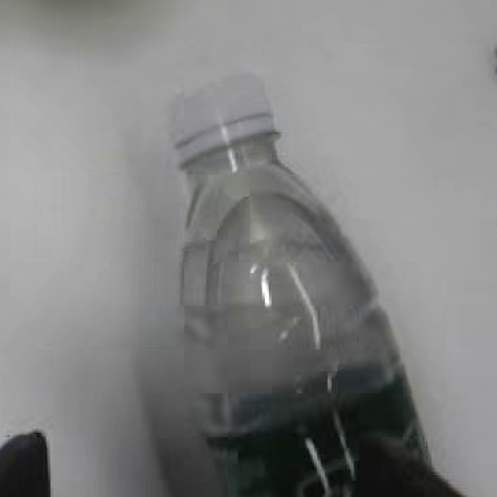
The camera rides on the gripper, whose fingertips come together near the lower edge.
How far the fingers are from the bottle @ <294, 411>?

I estimate 2.5 in.

